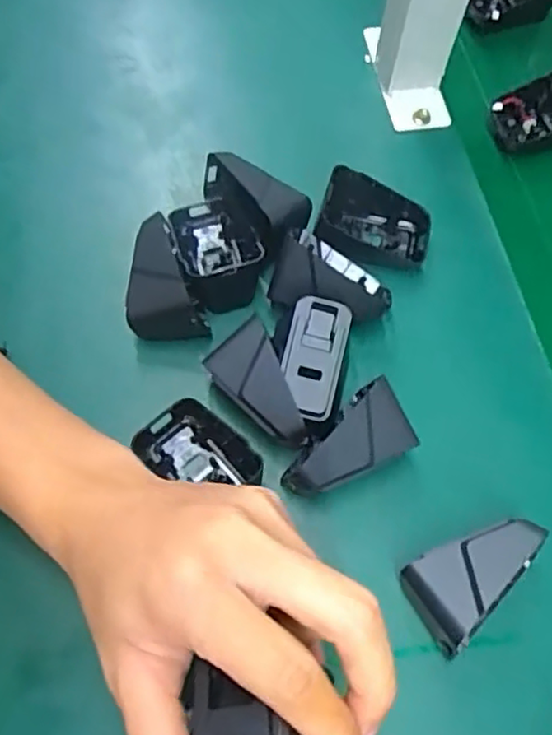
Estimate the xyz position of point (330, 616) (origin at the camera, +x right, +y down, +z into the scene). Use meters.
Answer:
(0.017, 0.077, 0.206)

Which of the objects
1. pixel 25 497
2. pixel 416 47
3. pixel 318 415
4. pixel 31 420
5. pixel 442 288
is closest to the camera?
pixel 25 497

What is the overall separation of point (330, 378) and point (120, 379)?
4.86 inches

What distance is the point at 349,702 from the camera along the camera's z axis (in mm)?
211

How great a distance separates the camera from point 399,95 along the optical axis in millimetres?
474

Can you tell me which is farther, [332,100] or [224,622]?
[332,100]

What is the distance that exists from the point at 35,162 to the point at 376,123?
0.780ft

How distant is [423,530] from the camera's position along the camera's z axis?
0.355 m

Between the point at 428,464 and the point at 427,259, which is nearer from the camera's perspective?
the point at 428,464

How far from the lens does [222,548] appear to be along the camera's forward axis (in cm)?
21.3

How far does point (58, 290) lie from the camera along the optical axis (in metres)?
0.403

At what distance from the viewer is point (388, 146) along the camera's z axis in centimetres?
46.3

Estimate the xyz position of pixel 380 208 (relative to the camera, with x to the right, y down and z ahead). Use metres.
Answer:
(0.066, -0.101, 0.419)

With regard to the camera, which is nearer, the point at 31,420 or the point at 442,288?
the point at 31,420

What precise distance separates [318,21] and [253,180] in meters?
0.203

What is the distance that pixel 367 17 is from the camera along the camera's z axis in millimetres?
507

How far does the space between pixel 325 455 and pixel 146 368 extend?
12.5cm

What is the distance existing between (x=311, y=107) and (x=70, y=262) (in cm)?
20.8

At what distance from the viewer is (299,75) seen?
1.598ft

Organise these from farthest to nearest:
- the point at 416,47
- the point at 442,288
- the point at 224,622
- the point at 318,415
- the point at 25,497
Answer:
the point at 416,47 > the point at 442,288 > the point at 318,415 > the point at 25,497 > the point at 224,622

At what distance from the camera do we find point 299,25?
1.658 ft

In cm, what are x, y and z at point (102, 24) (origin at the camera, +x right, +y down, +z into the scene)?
(-13.0, -25.7, 48.4)
